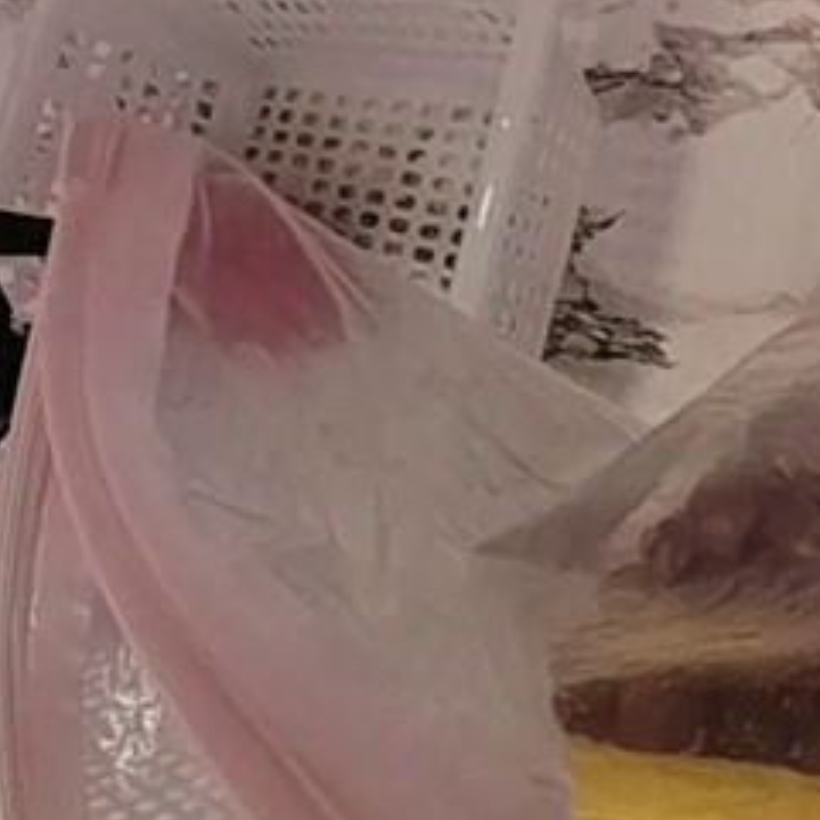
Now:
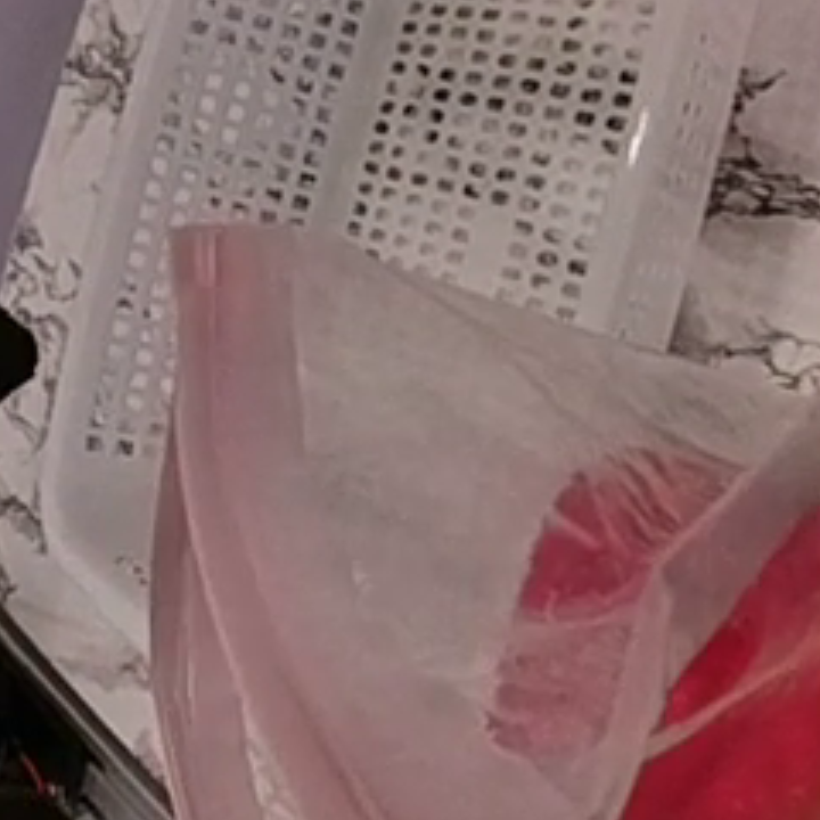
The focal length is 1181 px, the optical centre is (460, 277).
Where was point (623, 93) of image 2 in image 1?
[460, 230]
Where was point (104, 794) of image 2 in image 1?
out of view
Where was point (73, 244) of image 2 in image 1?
out of view
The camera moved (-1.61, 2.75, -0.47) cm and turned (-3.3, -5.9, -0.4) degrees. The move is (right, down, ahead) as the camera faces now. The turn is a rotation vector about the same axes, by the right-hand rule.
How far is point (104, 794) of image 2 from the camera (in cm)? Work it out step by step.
Match in image 1: out of view, so can't triangulate
Depth by eye ≈ 61.4 cm
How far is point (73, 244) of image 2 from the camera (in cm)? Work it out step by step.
Match in image 1: out of view, so can't triangulate
Depth by eye ≈ 70.8 cm
